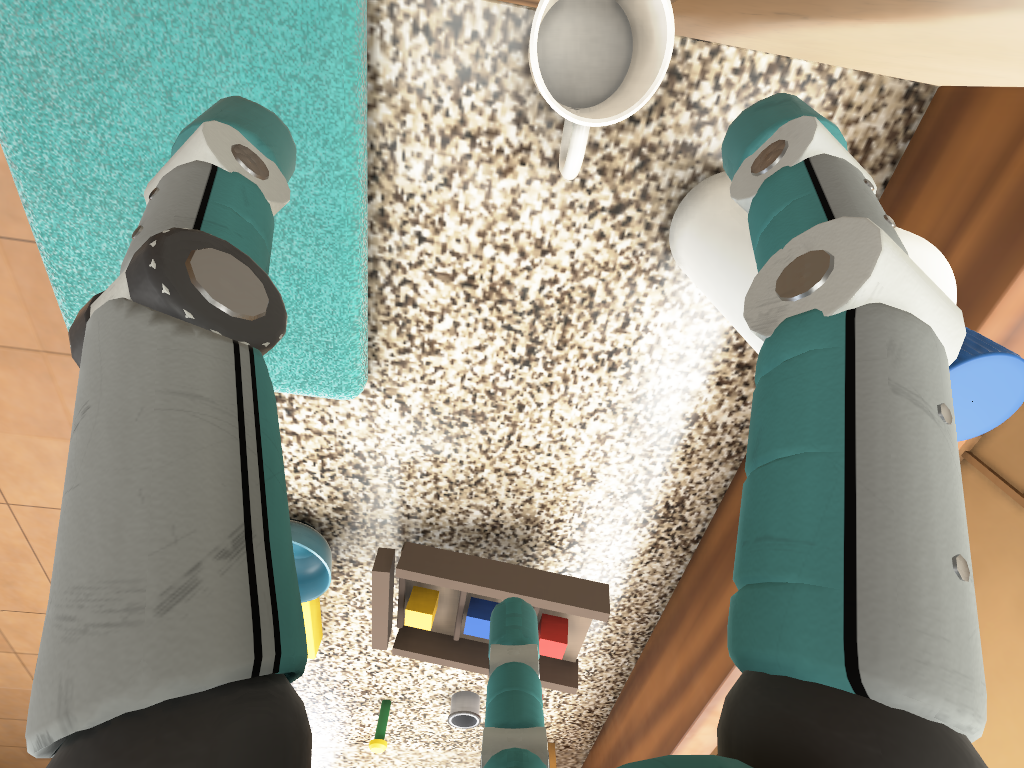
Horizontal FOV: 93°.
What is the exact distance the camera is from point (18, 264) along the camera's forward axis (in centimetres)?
133.8

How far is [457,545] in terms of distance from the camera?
615 millimetres

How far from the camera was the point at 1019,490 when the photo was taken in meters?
1.537

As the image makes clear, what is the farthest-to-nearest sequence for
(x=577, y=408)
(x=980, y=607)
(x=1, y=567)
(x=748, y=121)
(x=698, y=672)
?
(x=1, y=567) > (x=980, y=607) > (x=698, y=672) > (x=577, y=408) > (x=748, y=121)

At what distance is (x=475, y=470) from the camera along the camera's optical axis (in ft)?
1.801

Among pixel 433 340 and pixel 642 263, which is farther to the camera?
pixel 433 340

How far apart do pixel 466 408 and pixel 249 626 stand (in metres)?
0.464

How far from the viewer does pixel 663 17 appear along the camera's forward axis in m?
0.269

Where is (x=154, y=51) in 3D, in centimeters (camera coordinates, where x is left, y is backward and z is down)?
(22.3, -30.5, -20.7)

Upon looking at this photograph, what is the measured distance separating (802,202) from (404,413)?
467 millimetres

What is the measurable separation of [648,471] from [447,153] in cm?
38.5

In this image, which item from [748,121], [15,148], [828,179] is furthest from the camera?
[15,148]

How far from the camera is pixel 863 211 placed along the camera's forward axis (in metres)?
0.064

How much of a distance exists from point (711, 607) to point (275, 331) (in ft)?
2.051

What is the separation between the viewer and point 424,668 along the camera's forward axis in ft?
2.512

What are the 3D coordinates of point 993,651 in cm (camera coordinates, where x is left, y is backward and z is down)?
(-152.9, -155.3, 84.9)

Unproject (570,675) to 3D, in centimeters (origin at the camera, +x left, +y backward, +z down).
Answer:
(-6.9, -58.0, 34.6)

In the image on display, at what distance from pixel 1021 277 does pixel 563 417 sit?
0.346m

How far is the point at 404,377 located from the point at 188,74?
0.905 feet

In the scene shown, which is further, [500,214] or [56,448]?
[56,448]

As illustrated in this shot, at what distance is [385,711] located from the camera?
2.625ft

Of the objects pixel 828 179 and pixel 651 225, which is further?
pixel 651 225

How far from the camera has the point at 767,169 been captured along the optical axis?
0.266 feet
